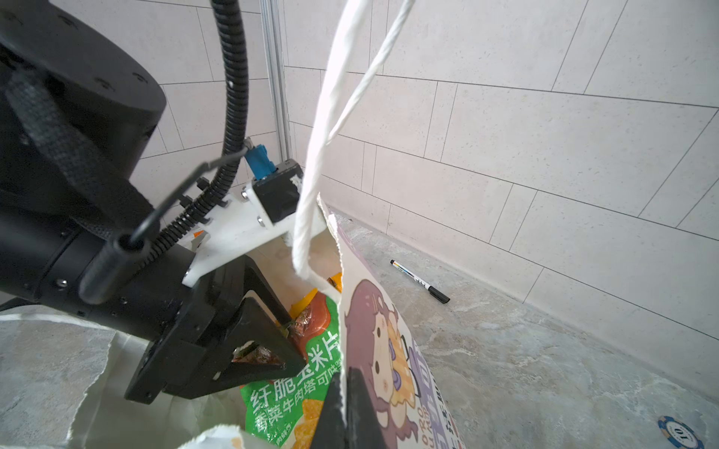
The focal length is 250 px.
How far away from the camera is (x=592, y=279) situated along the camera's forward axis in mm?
419

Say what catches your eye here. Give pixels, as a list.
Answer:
- cord handle (311, 194)

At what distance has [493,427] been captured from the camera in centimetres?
32.3

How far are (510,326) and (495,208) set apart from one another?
7.87 inches

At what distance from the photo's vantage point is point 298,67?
0.67 m

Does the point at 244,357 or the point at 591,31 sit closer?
the point at 244,357

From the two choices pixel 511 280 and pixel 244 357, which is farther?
pixel 511 280

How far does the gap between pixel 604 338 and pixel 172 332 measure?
2.078ft

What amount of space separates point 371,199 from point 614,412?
1.811ft

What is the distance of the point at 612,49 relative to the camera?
0.31 metres

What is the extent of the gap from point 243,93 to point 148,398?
18.0cm

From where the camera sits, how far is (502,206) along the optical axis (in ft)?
1.54

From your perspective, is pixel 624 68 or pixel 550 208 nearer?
pixel 624 68

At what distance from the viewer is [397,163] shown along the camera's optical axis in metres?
0.58

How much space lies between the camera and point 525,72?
0.38 metres

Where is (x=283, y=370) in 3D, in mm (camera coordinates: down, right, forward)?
(92, -47, 192)

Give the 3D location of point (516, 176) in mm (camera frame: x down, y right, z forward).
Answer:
(-105, 295, 435)

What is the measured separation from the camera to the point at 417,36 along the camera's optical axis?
452mm
